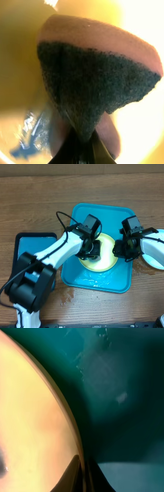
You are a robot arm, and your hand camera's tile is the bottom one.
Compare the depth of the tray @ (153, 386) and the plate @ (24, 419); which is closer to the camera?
The tray

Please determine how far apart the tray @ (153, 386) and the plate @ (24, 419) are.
~8.4 centimetres

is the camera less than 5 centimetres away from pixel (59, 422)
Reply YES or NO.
NO

